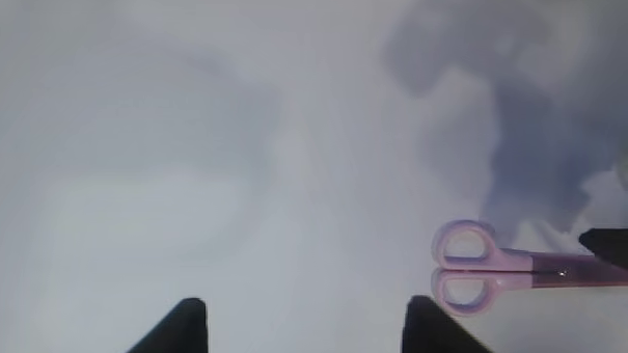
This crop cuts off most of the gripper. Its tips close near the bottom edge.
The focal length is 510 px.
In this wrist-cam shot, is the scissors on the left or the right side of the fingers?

right

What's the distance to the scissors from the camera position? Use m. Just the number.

0.299

